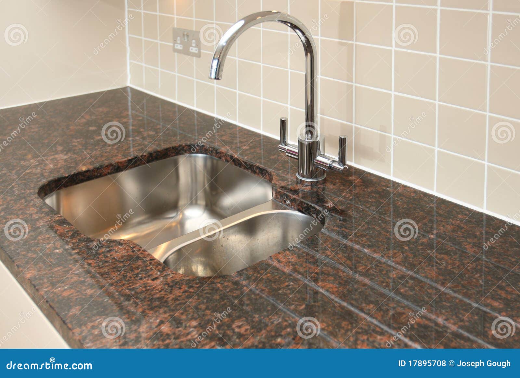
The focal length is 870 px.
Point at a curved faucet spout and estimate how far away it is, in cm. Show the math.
Position in the image: (306, 47)
Edge pixels: (235, 23), (317, 92)
Size in the image = √((317 - 235)² + (92 - 23)²) = 107 px
Actual size ≈ 23.0 cm
Depth = focal length × actual size / size in the image = 870 × 23.0 / 107 = 187.0 cm
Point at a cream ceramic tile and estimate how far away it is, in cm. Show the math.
Position in the image: (460, 178)
Edge pixels: (436, 155), (483, 200)
Size in the image = √((483 - 436)² + (200 - 155)²) = 65 px
Actual size ≈ 13.7 cm
Depth = focal length × actual size / size in the image = 870 × 13.7 / 65 = 183.4 cm
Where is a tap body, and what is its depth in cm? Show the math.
Position in the image: (306, 129)
Edge pixels: (250, 15), (323, 177)
Size in the image = √((323 - 250)² + (177 - 15)²) = 178 px
Actual size ≈ 39.5 cm
Depth = focal length × actual size / size in the image = 870 × 39.5 / 178 = 193.1 cm
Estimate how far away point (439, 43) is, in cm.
180.9
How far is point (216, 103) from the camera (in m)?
2.431
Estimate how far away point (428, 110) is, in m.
1.868
